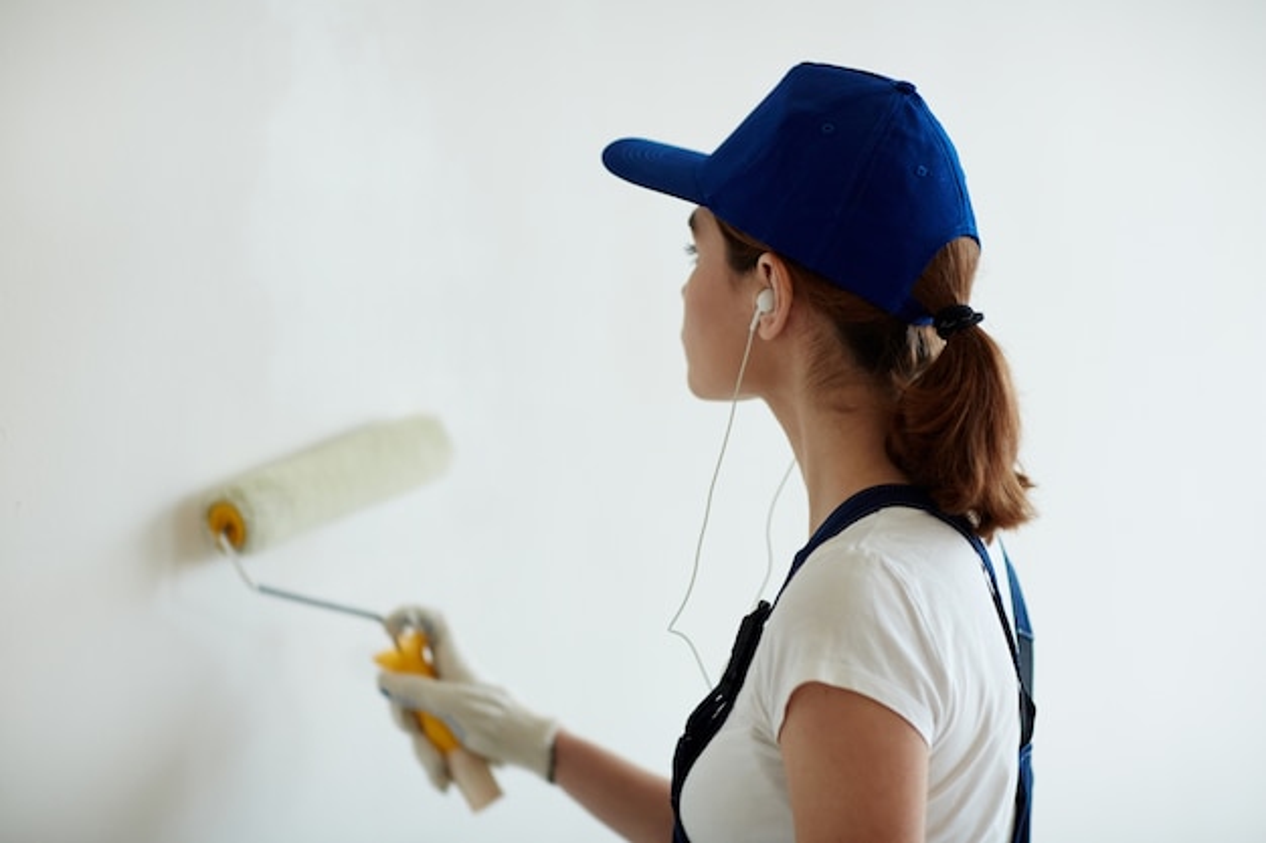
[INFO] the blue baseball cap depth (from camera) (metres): 1.15
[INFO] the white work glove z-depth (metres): 1.39
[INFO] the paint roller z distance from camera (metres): 1.34
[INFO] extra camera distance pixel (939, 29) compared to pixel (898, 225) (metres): 0.55
